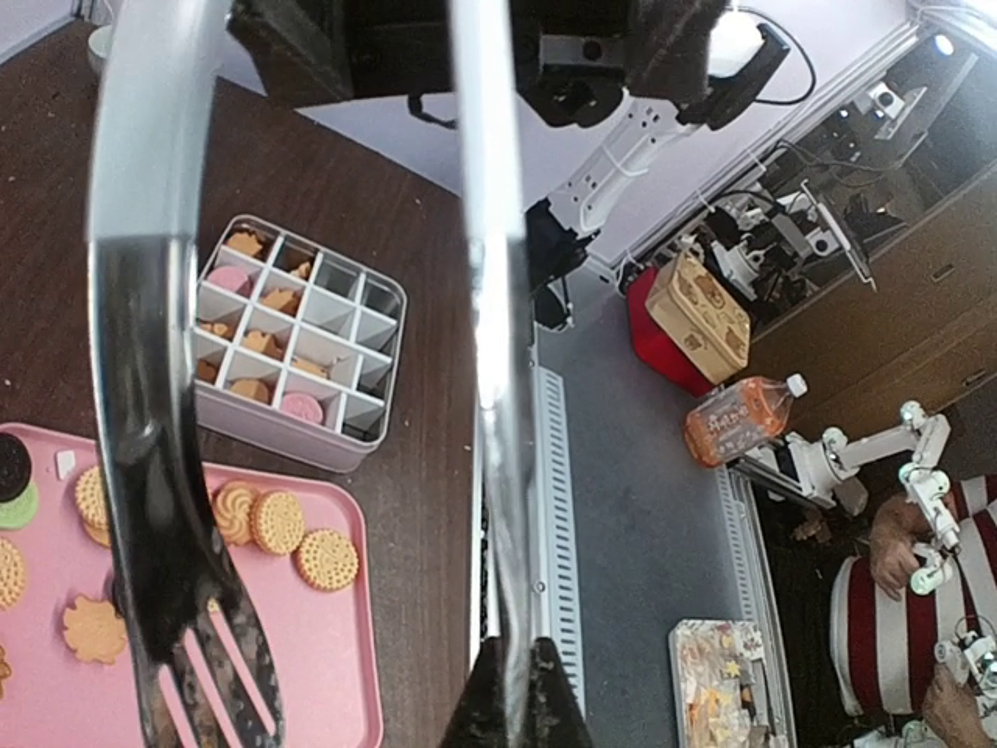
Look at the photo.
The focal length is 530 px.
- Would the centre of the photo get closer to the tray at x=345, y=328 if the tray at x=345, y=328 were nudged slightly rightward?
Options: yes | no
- yes
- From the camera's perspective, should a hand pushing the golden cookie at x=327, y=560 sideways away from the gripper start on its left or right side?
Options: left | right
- right
